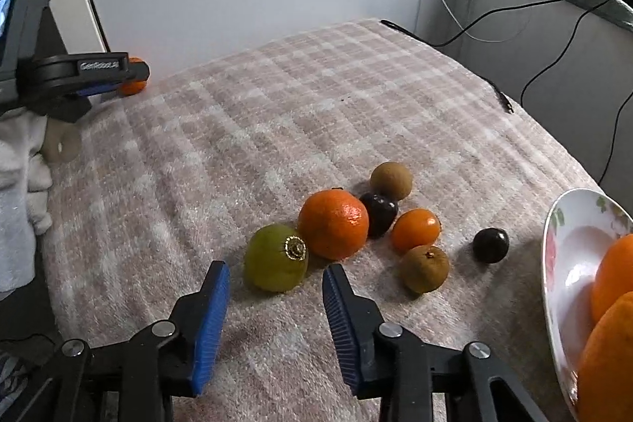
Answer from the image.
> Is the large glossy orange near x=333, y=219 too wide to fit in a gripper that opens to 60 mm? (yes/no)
No
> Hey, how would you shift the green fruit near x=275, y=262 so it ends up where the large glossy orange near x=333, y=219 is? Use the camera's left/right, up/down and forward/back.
28 mm to the right, 20 mm up, 4 mm forward
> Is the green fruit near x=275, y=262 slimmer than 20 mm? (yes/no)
No
